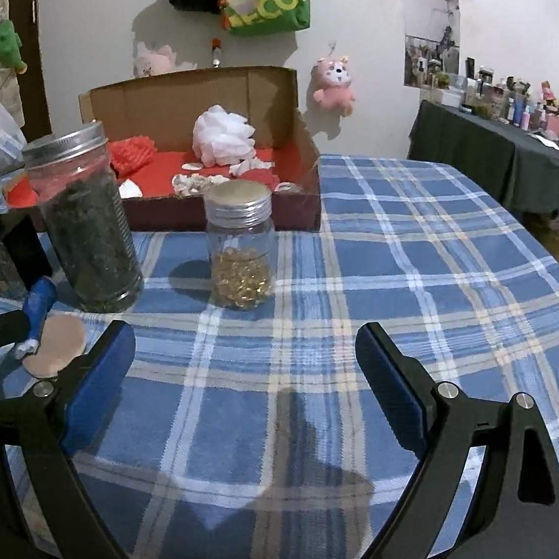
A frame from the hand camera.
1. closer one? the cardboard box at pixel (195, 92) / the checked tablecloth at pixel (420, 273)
the checked tablecloth
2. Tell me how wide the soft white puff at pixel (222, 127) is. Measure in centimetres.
9.0 centimetres
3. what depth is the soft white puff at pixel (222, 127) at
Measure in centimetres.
41.4 centimetres
